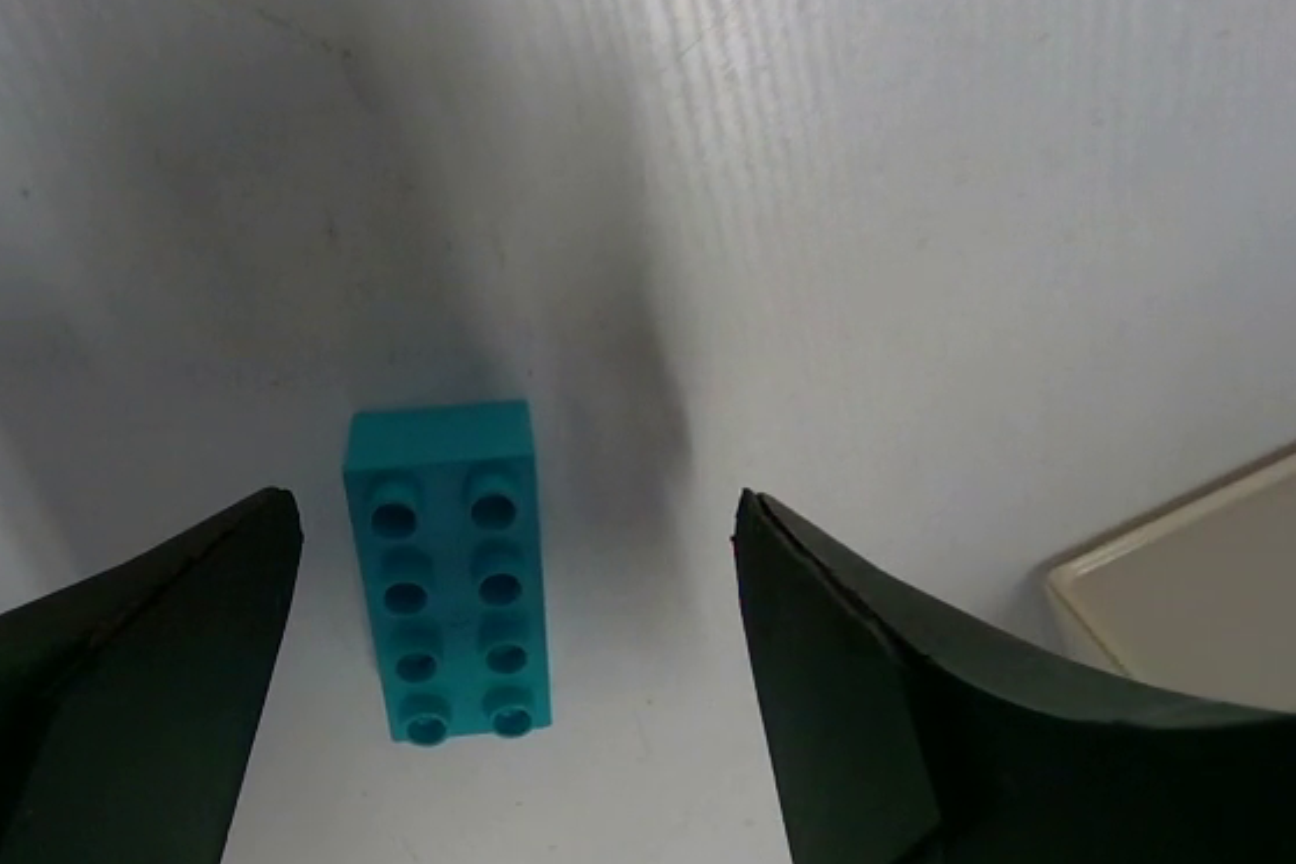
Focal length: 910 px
### Can the hand, opened 2 cm, get around the blue brick?
(1) No (2) Yes
(1)

### Where along the depth axis is the blue brick, counting from the camera?
(1) 16 cm (2) 113 cm (3) 30 cm (4) 59 cm
(1)

